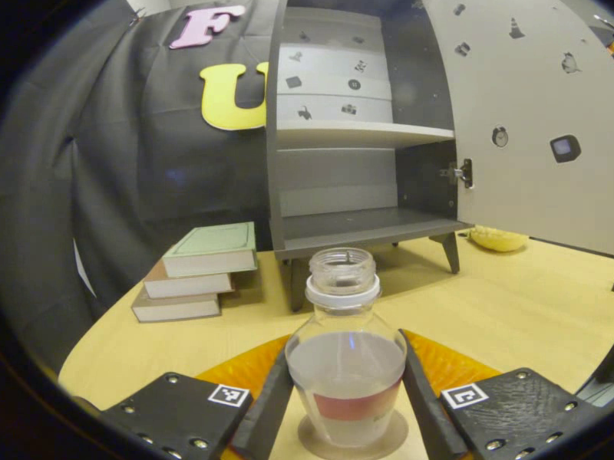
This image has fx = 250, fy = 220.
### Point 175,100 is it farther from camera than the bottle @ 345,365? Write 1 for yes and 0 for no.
1

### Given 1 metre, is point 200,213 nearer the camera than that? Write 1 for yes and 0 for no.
1

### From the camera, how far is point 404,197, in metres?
0.649 metres

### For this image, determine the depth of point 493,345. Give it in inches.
9.3 inches

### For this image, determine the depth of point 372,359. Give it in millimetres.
91 millimetres

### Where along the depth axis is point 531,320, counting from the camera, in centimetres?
25.0 centimetres

